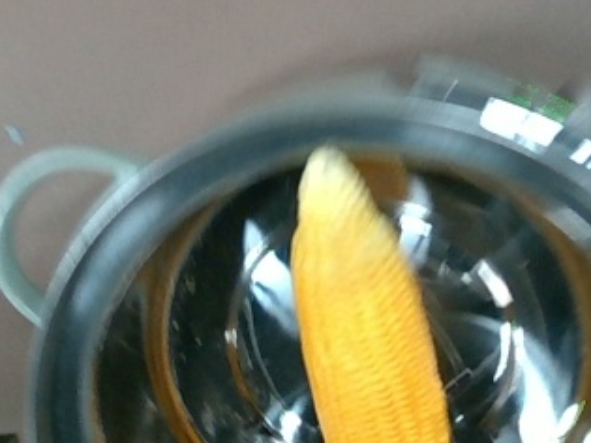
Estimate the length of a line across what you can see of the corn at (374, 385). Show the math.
Physical size ≈ 4.7 cm
Edge pixels: (312, 400), (440, 370)
Size in the image = sqrt((440 - 312)^2 + (400 - 370)^2) = 131 px
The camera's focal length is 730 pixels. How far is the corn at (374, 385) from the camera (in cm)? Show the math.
Distance from the camera = focal length * physical size / size in the image = 730 * 4.7 / 131 = 26.2 cm
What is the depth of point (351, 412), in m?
0.25
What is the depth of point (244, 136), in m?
0.24
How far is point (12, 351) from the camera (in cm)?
40.7
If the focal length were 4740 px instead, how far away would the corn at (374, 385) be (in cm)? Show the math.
Distance from the camera = focal length * physical size / size in the image = 4740 * 4.7 / 131 = 170.1 cm
